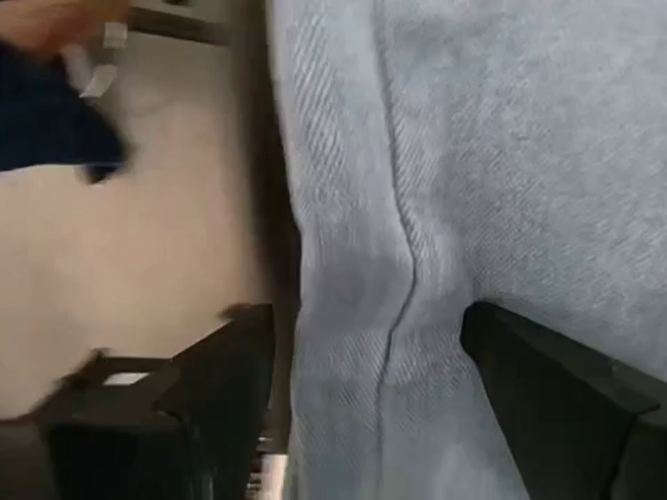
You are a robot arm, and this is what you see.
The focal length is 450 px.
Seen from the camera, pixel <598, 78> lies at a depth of 8.9 centimeters.
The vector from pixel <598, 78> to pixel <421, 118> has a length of 3.6 centimeters.
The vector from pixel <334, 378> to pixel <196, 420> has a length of 5.2 centimeters.
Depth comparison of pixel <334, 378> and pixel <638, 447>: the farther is pixel <334, 378>.
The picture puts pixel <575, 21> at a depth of 8.6 centimeters.
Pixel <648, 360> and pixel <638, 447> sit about 6.0 centimeters from each other.
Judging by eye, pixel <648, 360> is 10.3 centimeters from the camera.
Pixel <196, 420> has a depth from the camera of 5.8 centimeters.
